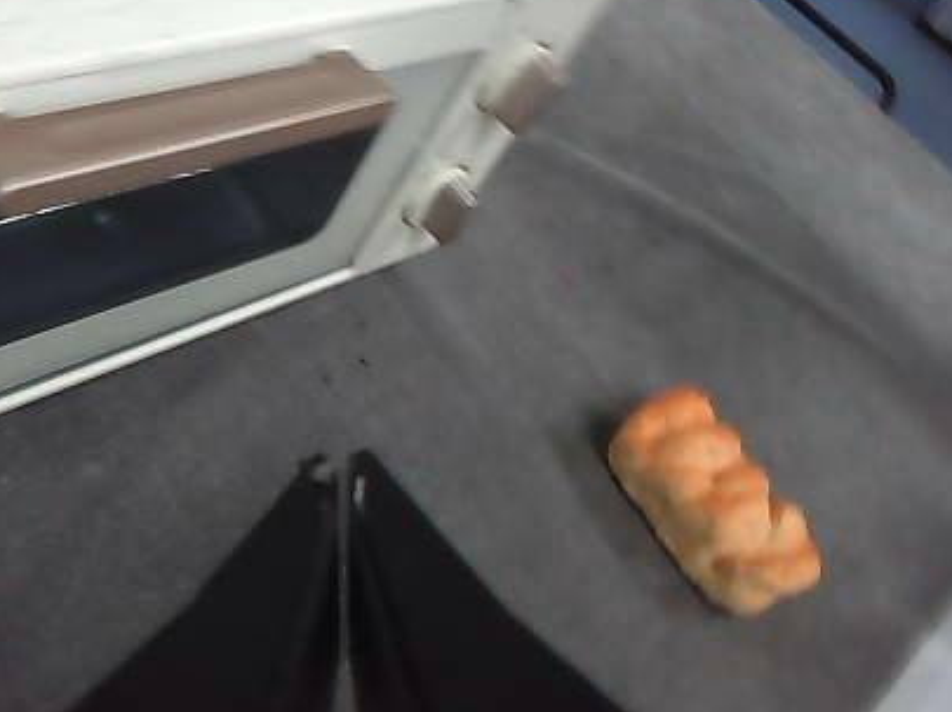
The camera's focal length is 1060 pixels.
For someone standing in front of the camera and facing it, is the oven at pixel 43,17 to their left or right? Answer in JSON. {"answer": "right"}
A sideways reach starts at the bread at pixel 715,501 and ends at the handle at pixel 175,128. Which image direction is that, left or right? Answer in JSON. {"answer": "left"}
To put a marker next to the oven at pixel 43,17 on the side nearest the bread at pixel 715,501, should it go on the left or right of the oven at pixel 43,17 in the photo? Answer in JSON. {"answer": "right"}
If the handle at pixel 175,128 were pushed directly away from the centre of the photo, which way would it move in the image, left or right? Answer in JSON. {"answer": "left"}
